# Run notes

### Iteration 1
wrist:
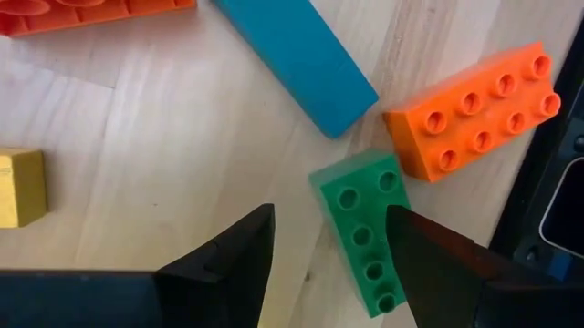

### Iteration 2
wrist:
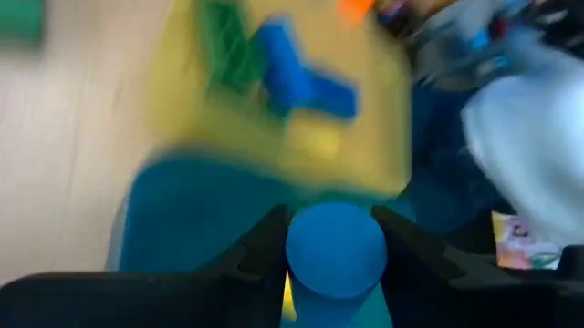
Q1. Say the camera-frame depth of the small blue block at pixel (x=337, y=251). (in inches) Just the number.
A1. 3.2

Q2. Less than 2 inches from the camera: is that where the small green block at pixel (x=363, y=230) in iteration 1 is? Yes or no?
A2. No

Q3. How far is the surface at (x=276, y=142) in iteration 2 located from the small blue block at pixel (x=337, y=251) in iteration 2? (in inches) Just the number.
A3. 6.3

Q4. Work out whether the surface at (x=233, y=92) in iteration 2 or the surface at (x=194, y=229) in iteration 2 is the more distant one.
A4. surface at (x=233, y=92) in iteration 2

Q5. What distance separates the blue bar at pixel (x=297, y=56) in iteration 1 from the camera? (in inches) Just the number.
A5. 4.1

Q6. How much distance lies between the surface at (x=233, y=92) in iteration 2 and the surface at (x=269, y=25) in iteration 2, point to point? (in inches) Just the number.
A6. 2.2

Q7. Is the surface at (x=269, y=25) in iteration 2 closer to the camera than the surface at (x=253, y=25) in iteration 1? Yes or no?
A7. No

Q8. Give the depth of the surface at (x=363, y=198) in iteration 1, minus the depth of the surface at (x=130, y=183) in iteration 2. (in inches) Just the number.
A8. -1.9

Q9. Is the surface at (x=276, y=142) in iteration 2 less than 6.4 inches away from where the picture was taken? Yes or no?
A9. No

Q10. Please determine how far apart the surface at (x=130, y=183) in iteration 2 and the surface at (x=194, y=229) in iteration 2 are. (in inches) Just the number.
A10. 1.7

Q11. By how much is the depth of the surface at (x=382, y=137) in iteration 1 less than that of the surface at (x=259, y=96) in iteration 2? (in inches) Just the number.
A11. 3.8

